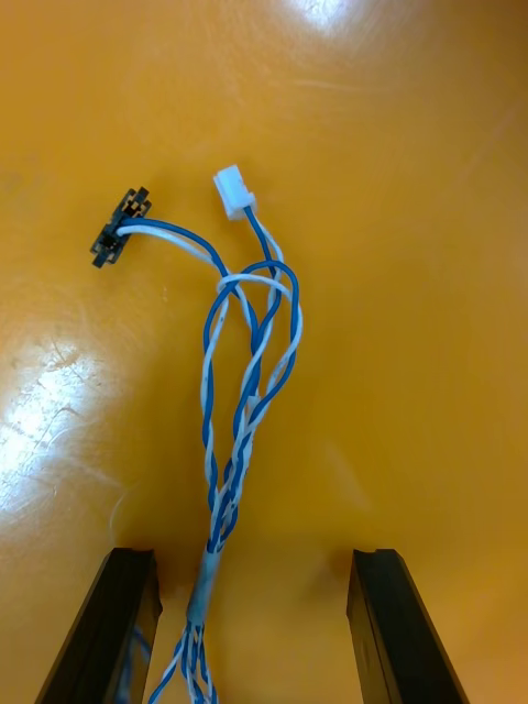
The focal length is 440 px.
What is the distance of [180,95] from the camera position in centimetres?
7.8

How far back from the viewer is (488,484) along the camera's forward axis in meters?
0.104

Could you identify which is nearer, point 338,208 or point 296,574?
point 338,208

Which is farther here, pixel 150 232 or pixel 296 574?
pixel 296 574

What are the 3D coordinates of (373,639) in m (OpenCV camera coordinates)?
(0.022, 0.054, 0.081)

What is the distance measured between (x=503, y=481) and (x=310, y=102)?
95mm

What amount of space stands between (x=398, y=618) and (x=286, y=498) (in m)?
0.033

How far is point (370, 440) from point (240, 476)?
3.1 centimetres

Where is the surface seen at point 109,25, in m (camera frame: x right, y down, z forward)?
(-0.025, -0.057, 0.075)

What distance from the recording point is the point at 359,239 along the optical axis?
0.286 feet

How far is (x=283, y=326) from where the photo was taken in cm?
9.0

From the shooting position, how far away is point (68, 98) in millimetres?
78

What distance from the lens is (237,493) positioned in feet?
0.313

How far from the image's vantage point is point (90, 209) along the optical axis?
8.3 cm

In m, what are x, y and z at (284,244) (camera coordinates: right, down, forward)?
(0.006, -0.021, 0.086)

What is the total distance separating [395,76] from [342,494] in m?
0.088

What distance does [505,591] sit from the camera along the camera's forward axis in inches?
4.47

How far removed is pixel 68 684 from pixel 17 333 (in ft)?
0.206

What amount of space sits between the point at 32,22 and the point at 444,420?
4.42 inches

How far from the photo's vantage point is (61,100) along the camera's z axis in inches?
3.06
